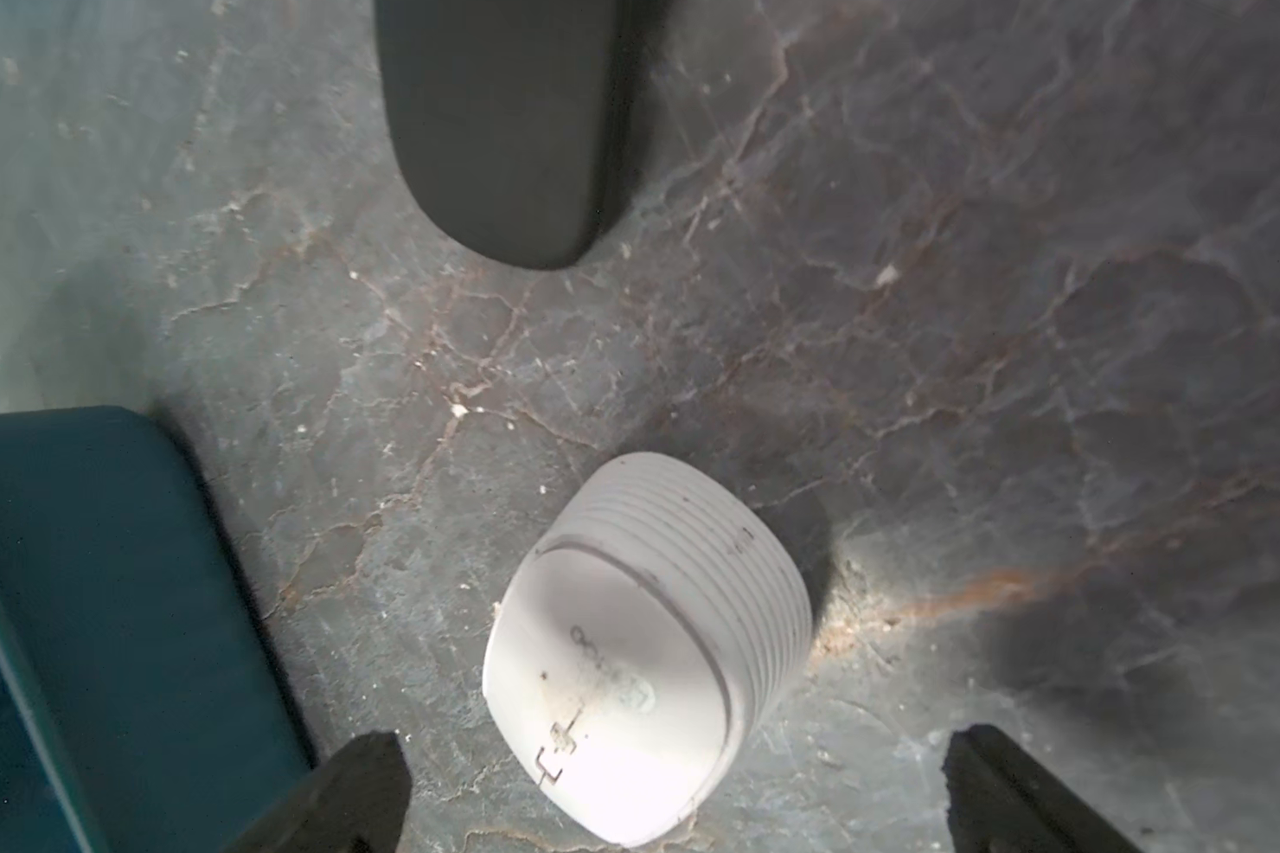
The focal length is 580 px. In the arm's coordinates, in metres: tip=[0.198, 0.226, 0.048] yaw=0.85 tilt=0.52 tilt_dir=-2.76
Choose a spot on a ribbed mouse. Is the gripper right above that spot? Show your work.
Ribbed mouse: at (646, 665)
Spot straight below the gripper: (711, 731)
Offset right in the image ≈ -0.012 m
Offset up in the image ≈ 0.011 m
Image right, in the arm's axes = (cos(yaw), sin(yaw)) = (cos(0.85), sin(0.85)) = (0.660, 0.751)
Image up, in the arm's axes = (-sin(yaw), cos(yaw)) = (-0.751, 0.660)
Move = offset right * image right + offset up * image up = -0.012 * (0.660, 0.751) + 0.011 * (-0.751, 0.660) = (-0.016, -0.002) m
Target = tip + move = (0.198, 0.226) + (-0.016, -0.002) = (0.182, 0.224) m
Length of the move = sqrt((-0.016)^2 + (-0.002)^2) = 0.016 m
Lined up (within 0.02 m)? 0.016 < 0.02, so yes
